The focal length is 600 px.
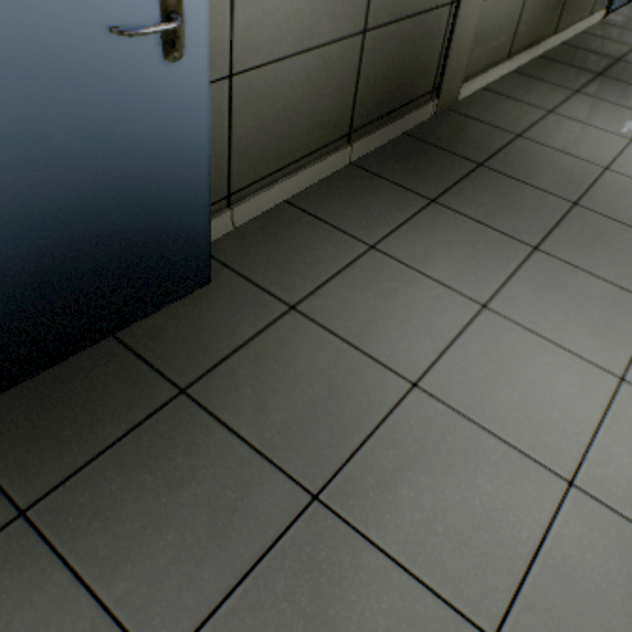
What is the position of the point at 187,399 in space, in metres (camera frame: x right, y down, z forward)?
(-0.37, 0.23, 1.81)

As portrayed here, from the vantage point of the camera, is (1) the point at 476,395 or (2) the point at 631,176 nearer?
(1) the point at 476,395

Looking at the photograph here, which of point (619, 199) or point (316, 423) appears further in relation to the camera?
point (619, 199)

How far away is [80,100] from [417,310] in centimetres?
132

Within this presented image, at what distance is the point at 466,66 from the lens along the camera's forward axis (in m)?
3.53

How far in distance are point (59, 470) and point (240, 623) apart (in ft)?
1.96

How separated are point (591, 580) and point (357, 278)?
1179 mm

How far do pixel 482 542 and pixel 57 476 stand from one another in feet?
3.53

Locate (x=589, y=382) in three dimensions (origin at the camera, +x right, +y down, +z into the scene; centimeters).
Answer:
(89, 20, 201)

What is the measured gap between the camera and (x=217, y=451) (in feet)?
5.56

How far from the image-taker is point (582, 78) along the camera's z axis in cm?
415

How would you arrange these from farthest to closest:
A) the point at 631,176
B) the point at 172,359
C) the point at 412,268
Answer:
the point at 631,176 → the point at 412,268 → the point at 172,359

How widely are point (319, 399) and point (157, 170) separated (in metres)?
0.82

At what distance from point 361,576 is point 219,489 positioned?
0.40 metres

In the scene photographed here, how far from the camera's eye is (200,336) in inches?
78.3

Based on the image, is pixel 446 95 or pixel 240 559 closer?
pixel 240 559

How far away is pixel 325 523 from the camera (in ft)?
5.19

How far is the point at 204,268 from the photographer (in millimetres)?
2063

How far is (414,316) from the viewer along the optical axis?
7.08 feet

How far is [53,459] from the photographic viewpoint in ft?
5.35

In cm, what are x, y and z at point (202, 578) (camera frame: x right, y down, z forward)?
(-26, 58, 146)

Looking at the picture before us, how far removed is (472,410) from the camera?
188 centimetres

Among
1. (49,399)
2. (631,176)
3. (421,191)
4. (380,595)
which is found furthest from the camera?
(631,176)
